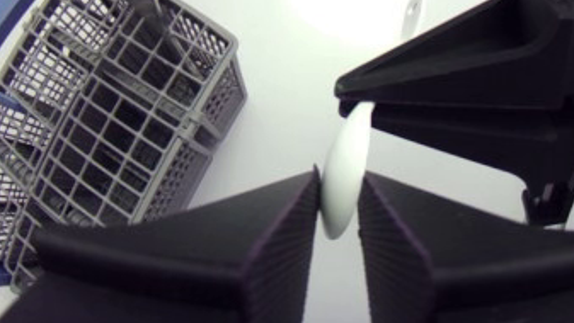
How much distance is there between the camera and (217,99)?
25.2 centimetres

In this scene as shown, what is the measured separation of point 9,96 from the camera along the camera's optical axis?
0.687ft

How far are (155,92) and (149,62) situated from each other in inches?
0.72

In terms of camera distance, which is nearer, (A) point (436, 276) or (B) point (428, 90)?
(A) point (436, 276)

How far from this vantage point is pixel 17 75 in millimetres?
218

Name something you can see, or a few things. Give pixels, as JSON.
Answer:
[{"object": "slender silver utensil", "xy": [339, 147]}]

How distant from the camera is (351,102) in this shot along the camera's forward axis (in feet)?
0.43

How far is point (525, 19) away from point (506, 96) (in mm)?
31

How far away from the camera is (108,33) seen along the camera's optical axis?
220mm

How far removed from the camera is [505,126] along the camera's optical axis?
0.11 metres

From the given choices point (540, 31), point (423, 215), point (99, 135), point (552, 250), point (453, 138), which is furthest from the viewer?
point (99, 135)

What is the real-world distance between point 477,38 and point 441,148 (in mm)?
42

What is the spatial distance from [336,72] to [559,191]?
0.23 m

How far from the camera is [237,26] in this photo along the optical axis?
13.48 inches

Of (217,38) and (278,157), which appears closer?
(217,38)

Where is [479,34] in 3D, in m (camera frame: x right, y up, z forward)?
(0.068, 0.043, 0.118)

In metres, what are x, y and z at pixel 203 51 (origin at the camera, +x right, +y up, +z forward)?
(-0.050, 0.062, 0.217)

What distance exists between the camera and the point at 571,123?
0.351ft
